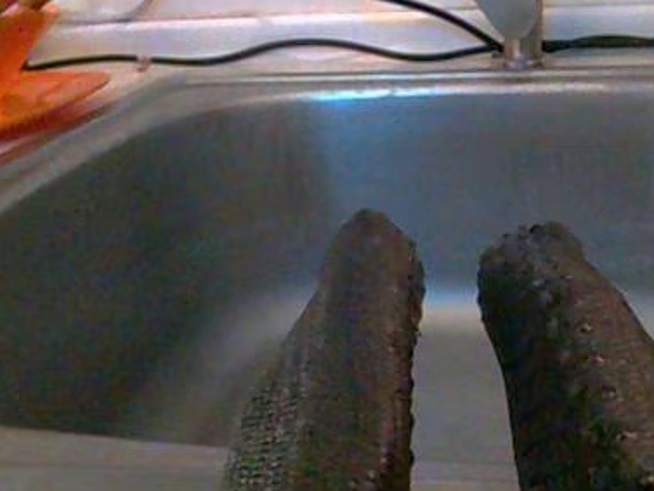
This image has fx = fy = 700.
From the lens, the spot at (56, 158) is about 36 centimetres away.
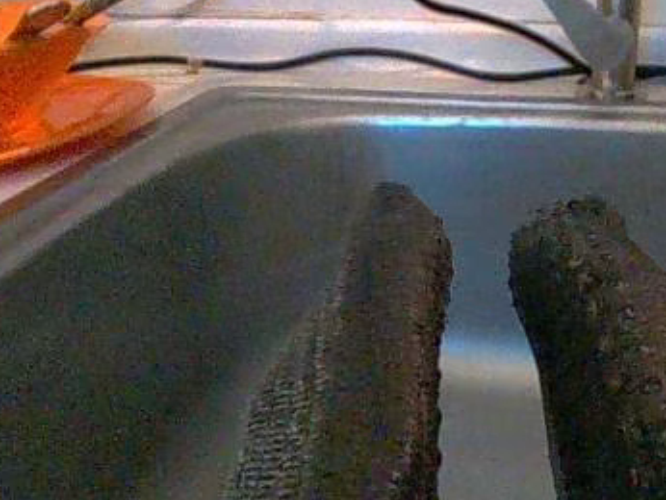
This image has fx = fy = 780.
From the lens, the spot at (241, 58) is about 56 centimetres away.
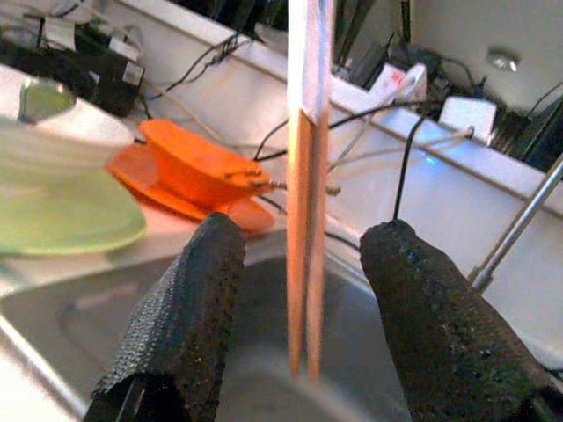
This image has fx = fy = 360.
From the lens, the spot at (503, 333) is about 6 centimetres away.
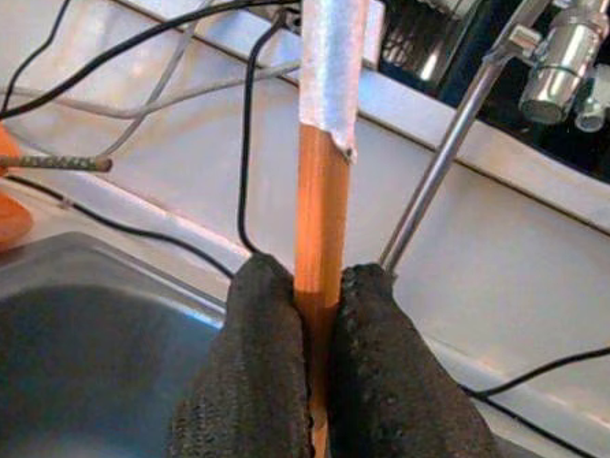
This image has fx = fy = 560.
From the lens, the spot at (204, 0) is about 46 centimetres away.
